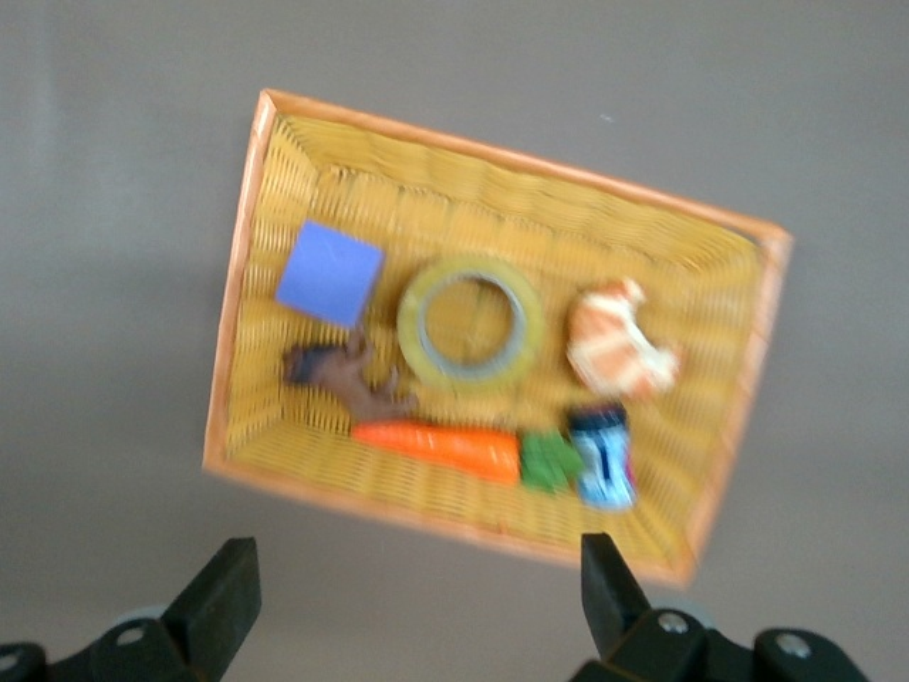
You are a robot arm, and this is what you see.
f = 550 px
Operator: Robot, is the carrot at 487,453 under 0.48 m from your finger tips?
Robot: Yes
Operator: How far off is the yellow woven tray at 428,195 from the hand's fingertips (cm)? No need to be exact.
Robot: roughly 33 cm
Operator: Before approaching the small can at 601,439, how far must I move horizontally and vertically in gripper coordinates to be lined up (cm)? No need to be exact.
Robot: Shift 13 cm right and 5 cm down.
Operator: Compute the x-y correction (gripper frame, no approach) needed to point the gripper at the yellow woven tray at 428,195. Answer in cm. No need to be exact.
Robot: Shift 1 cm left and 15 cm up.
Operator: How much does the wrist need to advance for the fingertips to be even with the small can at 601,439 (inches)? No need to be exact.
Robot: 10 in.
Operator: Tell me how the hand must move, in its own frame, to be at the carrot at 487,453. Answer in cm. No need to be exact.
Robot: Move 4 cm right, 6 cm down and 27 cm forward.
